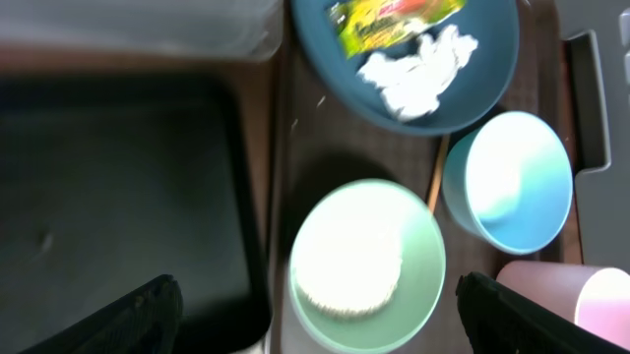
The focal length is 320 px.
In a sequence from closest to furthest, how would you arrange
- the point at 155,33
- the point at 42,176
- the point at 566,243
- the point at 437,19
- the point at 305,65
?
the point at 42,176 → the point at 155,33 → the point at 305,65 → the point at 437,19 → the point at 566,243

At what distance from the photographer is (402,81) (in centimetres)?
27.2

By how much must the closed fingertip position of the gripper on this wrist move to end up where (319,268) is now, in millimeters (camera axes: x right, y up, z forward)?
(2, -39, 160)

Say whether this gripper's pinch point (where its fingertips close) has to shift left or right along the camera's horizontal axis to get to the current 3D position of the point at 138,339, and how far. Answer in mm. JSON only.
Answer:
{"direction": "left", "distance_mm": 41}

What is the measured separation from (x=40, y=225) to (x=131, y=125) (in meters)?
0.085

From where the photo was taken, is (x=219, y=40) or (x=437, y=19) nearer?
(x=219, y=40)

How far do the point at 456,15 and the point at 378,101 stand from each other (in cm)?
12.4

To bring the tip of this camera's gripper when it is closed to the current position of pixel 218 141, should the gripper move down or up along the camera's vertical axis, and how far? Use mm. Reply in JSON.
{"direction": "up", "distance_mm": 62}

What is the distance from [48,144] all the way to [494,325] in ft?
0.867

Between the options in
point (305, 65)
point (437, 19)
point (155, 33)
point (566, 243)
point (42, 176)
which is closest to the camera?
point (42, 176)

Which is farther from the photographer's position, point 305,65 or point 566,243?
point 566,243

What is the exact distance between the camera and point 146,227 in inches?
8.79

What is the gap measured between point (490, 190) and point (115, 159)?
325 mm

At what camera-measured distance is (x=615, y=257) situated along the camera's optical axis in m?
0.326

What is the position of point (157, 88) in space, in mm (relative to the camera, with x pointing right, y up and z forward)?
(-110, 62, 219)

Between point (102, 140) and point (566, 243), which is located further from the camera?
point (566, 243)

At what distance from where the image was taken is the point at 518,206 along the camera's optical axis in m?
0.311

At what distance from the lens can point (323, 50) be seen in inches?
10.26

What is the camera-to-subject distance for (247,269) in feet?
0.795

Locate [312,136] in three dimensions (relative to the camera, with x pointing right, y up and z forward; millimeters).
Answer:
(-4, 35, 267)

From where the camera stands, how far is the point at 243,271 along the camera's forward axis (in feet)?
0.793

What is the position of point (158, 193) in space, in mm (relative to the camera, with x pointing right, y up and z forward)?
(-113, -11, 228)

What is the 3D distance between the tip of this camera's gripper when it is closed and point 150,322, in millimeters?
44

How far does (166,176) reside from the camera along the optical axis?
230 mm

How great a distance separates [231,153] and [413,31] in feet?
0.627

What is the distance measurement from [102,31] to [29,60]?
0.049m

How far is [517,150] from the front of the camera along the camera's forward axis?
11.96 inches
